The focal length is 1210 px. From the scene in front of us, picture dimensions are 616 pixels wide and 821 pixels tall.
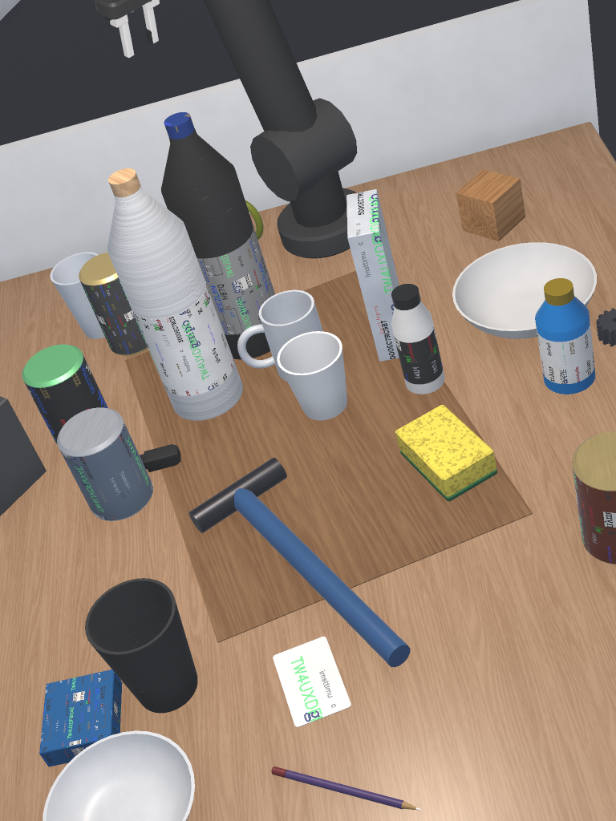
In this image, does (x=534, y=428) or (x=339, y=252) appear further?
(x=339, y=252)

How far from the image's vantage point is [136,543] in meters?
1.302

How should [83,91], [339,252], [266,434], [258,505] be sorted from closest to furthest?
[258,505] → [266,434] → [339,252] → [83,91]

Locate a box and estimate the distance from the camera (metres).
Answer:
[373,267], 1.336 metres

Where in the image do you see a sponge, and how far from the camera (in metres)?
(446, 452), 1.241 metres

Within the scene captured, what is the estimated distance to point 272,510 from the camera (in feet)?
4.228

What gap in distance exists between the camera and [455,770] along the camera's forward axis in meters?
1.015

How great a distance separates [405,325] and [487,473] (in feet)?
0.613

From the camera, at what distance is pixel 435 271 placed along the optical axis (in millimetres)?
1534

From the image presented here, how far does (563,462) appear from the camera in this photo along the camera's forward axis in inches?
48.90

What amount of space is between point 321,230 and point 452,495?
507 millimetres

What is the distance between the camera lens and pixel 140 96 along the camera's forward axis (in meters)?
3.943

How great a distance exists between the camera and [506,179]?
5.058ft

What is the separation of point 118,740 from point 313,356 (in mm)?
499

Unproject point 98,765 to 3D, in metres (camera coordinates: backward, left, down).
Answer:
(-1.083, 0.188, 0.318)

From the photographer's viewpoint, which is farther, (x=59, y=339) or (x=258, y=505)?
(x=59, y=339)

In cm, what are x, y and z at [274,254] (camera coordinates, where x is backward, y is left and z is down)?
(-164.8, 4.5, -21.3)

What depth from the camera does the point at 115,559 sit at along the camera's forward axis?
1.292m

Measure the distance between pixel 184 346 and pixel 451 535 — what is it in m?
0.373
